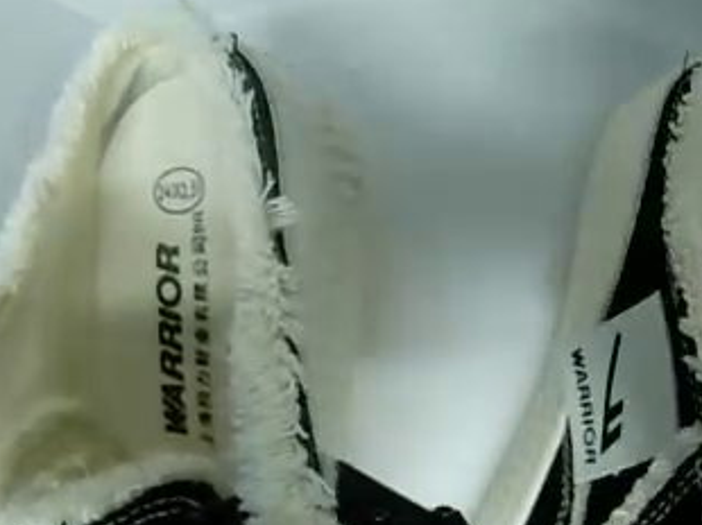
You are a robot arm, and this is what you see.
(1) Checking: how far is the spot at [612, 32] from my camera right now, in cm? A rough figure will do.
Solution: 13 centimeters.
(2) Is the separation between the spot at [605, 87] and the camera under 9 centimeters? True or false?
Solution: False.
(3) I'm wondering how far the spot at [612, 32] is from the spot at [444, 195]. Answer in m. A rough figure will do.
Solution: 0.08 meters.
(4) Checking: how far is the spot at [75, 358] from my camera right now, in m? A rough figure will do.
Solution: 0.10 meters.
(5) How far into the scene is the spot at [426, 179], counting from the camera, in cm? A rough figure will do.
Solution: 15 centimeters.
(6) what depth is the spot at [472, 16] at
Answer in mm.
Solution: 142 millimeters.
